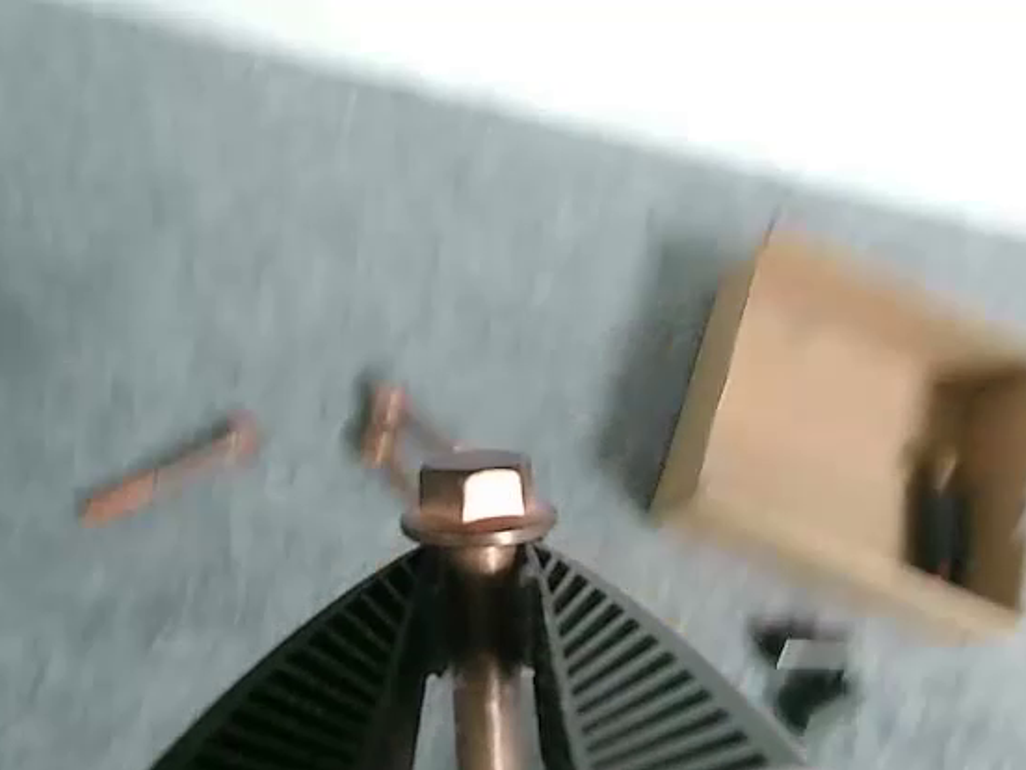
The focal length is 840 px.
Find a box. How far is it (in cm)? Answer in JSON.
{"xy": [833, 374], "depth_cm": 43.8}
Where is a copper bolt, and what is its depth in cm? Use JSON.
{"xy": [235, 443], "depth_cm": 35.7}
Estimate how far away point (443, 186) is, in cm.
43.0
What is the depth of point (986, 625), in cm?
36.8
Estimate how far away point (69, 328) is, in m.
0.360
